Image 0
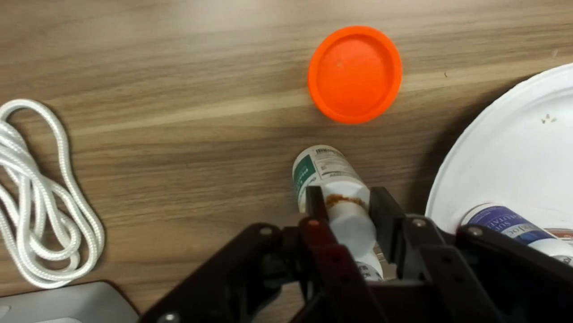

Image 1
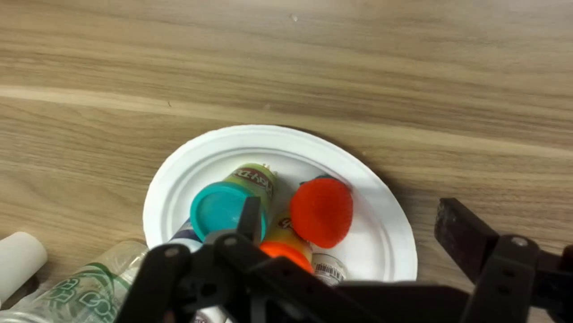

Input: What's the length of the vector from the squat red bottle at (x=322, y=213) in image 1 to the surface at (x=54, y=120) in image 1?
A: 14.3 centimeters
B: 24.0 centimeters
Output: B
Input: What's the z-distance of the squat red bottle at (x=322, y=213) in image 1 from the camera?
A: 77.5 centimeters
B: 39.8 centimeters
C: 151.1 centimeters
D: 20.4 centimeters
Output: D
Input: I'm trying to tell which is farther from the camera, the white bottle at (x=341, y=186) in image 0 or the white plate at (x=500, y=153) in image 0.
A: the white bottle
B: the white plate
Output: B
